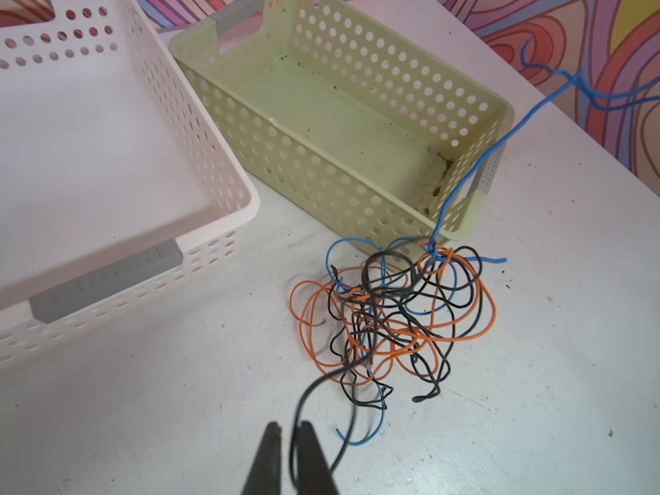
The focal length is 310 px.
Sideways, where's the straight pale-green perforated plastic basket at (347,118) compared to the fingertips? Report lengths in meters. Right: 0.081 meters
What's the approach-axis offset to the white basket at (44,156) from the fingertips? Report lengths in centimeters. 23.9 centimeters
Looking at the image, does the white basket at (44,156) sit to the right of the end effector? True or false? False
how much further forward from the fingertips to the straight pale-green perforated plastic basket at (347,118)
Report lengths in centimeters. 36.6 centimeters
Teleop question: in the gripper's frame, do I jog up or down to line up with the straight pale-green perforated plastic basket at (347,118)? Up
